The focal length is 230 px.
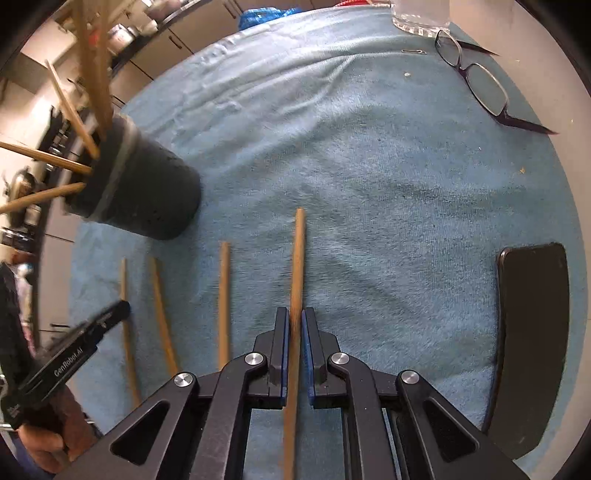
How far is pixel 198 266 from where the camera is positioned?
0.531 ft

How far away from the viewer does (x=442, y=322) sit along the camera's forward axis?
10.1 cm

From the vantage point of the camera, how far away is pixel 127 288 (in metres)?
0.193

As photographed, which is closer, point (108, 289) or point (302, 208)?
point (302, 208)

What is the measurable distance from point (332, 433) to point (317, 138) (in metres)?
0.199

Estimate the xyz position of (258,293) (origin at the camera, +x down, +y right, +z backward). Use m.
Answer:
(0.024, -0.021, -0.141)

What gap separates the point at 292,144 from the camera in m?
0.154

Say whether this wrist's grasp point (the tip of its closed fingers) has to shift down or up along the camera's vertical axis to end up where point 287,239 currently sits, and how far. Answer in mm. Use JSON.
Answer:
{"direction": "up", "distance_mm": 46}

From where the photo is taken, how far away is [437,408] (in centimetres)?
4.7

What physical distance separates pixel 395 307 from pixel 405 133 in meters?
0.116

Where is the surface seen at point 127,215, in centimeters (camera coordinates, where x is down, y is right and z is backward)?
(-2.7, -11.2, -12.4)

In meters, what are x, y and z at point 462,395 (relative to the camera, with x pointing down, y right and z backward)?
(0.083, 0.101, -0.085)

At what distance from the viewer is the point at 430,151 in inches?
4.68

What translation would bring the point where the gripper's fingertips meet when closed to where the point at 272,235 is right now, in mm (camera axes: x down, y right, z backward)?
(-49, -13, -16)

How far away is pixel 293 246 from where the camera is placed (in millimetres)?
138

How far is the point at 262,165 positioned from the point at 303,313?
4.33 inches

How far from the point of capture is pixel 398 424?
5.3 centimetres

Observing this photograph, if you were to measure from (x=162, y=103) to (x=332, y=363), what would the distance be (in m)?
0.399

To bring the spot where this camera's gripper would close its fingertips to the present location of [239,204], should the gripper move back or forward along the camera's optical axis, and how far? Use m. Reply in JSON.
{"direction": "forward", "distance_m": 0.030}

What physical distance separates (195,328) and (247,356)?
0.313 ft

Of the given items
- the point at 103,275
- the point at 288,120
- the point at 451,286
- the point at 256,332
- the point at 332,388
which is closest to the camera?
the point at 332,388

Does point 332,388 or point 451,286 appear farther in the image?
point 451,286

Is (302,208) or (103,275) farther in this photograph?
(103,275)

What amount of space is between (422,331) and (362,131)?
13.4cm

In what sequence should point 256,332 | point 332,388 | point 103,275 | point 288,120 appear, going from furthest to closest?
1. point 103,275
2. point 288,120
3. point 256,332
4. point 332,388

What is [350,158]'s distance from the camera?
0.450 ft

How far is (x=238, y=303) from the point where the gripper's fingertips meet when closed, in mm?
40
